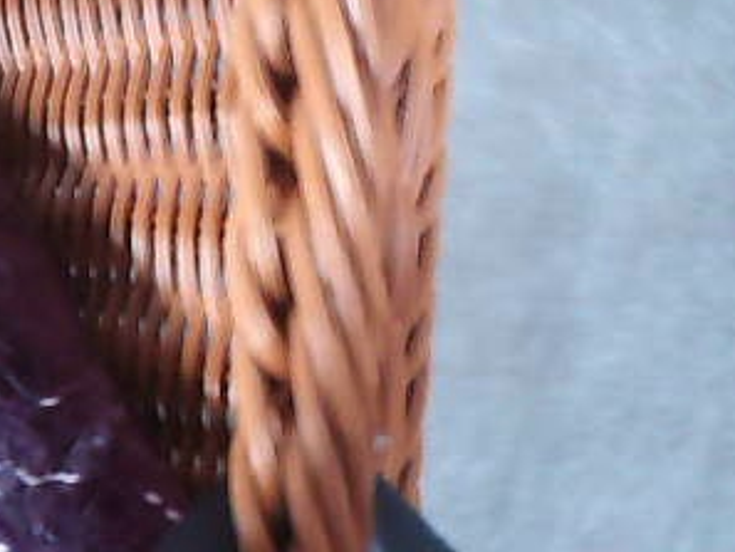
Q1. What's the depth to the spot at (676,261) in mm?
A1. 262

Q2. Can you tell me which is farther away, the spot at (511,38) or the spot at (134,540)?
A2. spot at (511,38)

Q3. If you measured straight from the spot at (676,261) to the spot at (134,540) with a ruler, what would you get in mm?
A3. 157

